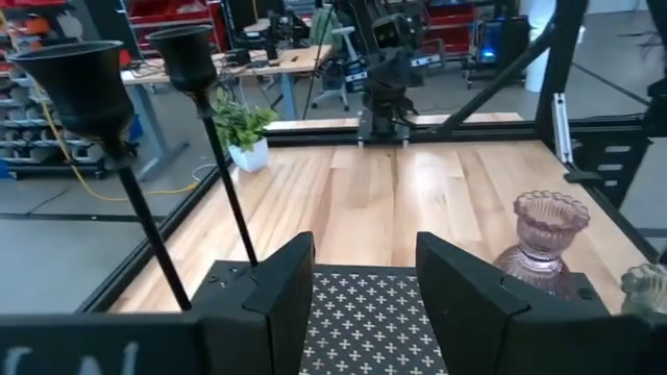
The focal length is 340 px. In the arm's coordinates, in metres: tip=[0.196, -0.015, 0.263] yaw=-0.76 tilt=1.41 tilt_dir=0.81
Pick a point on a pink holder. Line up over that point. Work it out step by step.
Pink holder: at (544, 231)
Going straight down, the gripper lands: below the image
Offset right in the image ≈ 0.109 m
Offset up in the image ≈ 0.072 m
Image right, in the arm's axes = (cos(yaw), sin(yaw)) = (cos(-0.76), sin(-0.76)) = (0.725, -0.689)
Image up, in the arm's axes = (-sin(yaw), cos(yaw)) = (0.689, 0.725)
Move = offset right × image right + offset up × image up = 0.109 × (0.725, -0.689) + 0.072 × (0.689, 0.725) = (0.129, -0.023) m
Target = tip + move = (0.196, -0.015) + (0.129, -0.023) = (0.325, -0.038) m
Distance to move = √(0.129² + (-0.023)²) = 0.131 m
Lined up before the move (within 0.02 m)? 0.131 ≥ 0.02, so no
